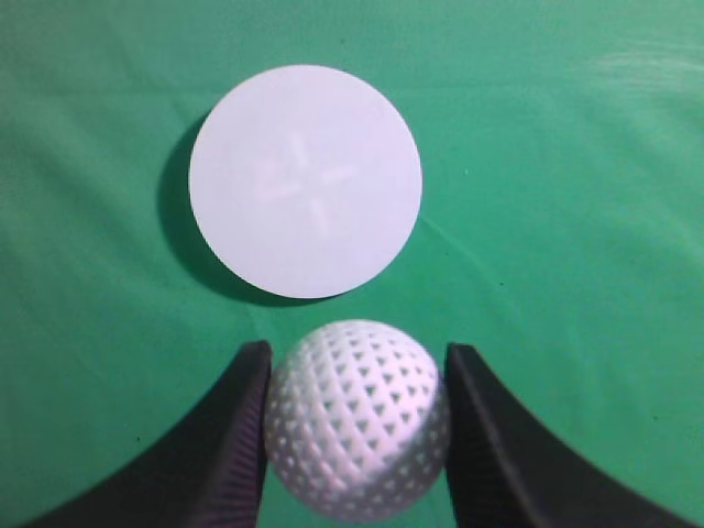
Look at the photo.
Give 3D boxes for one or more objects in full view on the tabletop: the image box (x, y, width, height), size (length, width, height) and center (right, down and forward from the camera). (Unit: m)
1. white round disc: [189, 65, 233, 233], [0.114, 0.112, 0.016], [-0.022, -0.041, 0.274] m

